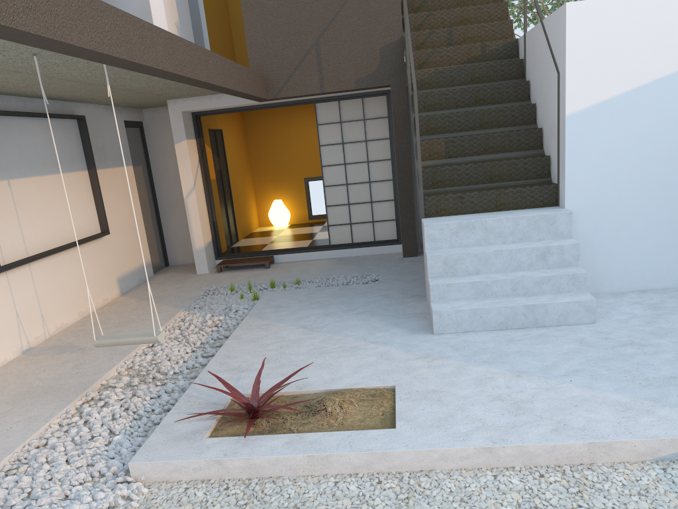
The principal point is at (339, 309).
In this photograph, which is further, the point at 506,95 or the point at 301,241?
the point at 301,241

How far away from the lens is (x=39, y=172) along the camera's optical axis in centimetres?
553

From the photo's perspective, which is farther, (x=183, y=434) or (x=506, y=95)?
(x=506, y=95)

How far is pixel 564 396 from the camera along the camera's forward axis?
3159mm

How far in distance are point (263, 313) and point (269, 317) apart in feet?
0.54

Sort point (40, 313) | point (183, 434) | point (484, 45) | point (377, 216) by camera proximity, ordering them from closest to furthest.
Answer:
point (183, 434), point (40, 313), point (484, 45), point (377, 216)

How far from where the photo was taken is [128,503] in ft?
9.20

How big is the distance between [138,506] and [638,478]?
89.9 inches

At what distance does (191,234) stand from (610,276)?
504 centimetres

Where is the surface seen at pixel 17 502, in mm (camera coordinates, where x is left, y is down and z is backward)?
(1585, 947, -2883)

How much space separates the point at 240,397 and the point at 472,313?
184 centimetres

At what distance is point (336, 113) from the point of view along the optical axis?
24.4 feet

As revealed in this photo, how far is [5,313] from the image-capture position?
4.95m

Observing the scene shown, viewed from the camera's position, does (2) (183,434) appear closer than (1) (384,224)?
Yes

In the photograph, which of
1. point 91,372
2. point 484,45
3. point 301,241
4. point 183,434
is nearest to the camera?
point 183,434

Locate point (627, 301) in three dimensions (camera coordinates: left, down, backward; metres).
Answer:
(-2.27, -0.06, -4.60)

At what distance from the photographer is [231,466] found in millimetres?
2902

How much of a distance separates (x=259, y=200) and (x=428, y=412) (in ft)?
26.5

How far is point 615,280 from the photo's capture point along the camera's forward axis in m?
4.85

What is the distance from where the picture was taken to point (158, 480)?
2964 mm

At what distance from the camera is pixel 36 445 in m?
3.43

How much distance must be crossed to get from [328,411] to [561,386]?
1317 millimetres

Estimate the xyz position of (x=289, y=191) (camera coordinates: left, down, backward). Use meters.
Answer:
(0.88, -2.11, -10.46)
